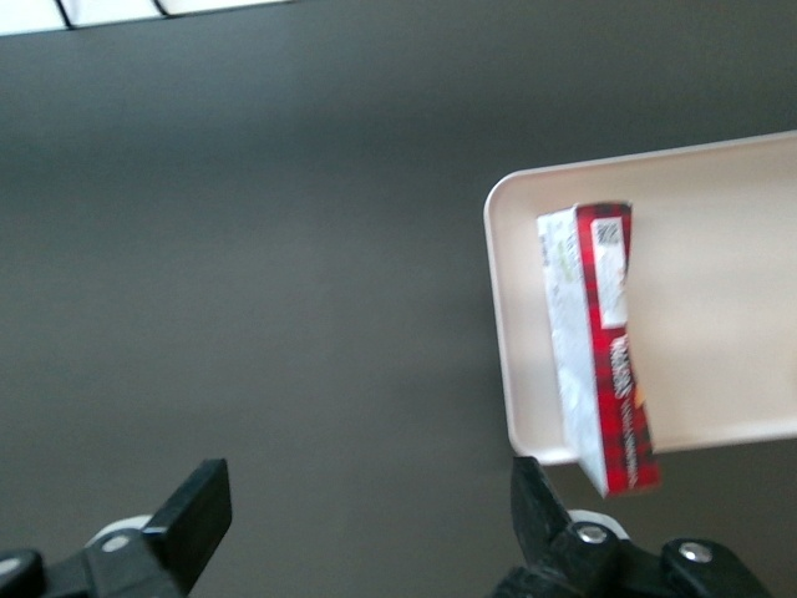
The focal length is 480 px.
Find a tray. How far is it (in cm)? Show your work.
Location: (712, 267)
Edge pixels: (638, 154), (671, 450)
Size in the image = √((671 - 638)² + (450 - 154)²) = 298 px
True size ≈ 27.0 cm
Distance = focal length · true size / size in the image = 480 · 27.0 / 298 = 43.5 cm
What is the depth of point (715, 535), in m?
0.45
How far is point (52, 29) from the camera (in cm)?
42.7
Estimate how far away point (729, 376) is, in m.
0.43
